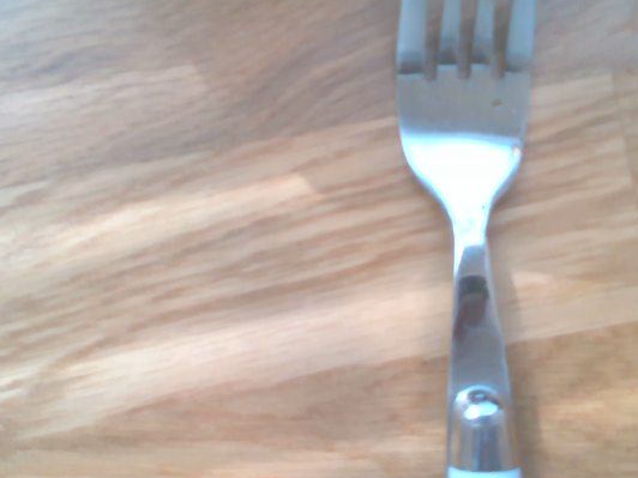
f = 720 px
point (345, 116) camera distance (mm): 147
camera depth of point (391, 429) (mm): 146
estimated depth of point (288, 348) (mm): 146
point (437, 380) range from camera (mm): 146
